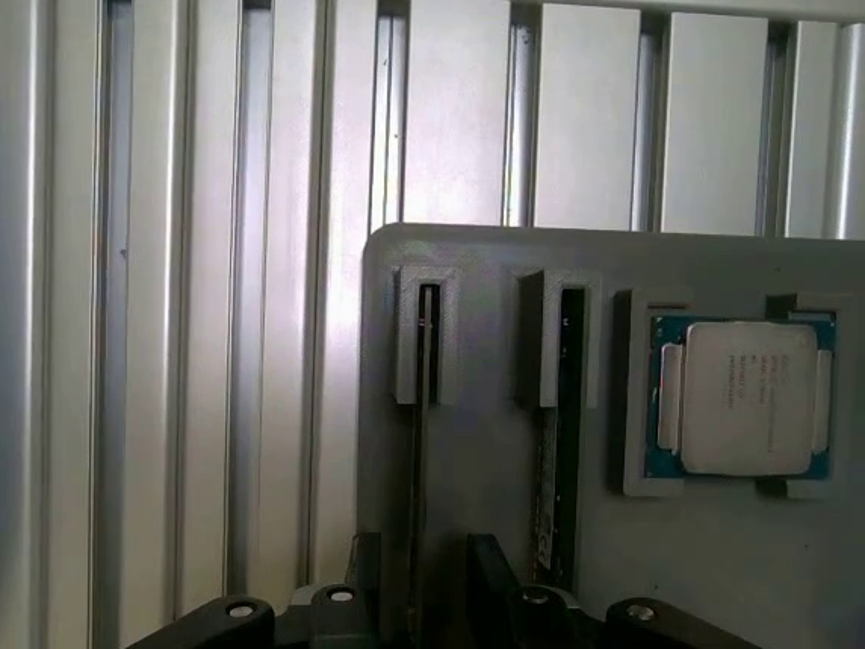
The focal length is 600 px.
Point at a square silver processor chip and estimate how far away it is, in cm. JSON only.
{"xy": [749, 371], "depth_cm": 16.2}
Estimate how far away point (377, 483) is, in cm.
17.5
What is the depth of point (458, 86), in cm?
17.8
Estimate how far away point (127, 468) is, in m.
0.177
